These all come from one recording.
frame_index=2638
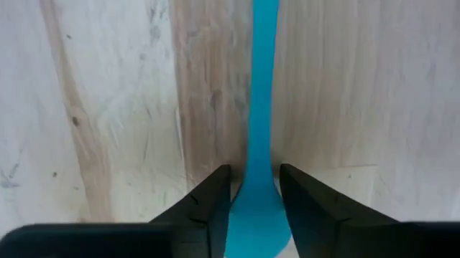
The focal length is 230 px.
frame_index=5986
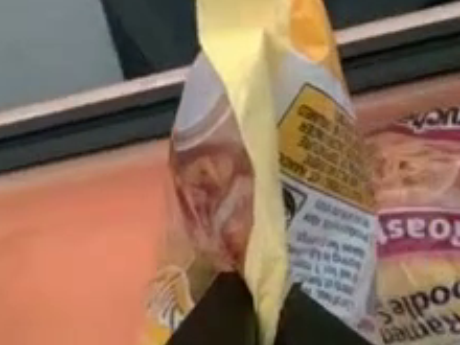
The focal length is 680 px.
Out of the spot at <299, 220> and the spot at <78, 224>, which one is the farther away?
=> The spot at <78, 224>.
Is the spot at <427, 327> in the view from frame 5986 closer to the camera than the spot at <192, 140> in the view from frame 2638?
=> No.
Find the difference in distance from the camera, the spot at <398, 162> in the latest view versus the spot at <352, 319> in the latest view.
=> 0.102m.
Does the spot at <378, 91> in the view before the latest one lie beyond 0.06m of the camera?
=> Yes.
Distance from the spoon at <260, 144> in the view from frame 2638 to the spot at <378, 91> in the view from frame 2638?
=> 0.058m.
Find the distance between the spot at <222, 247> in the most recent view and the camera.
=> 0.111m.
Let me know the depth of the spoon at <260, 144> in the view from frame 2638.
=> 0.100m.
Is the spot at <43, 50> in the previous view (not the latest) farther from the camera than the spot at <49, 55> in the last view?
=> No.
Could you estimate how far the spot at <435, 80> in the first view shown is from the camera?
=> 0.102m.
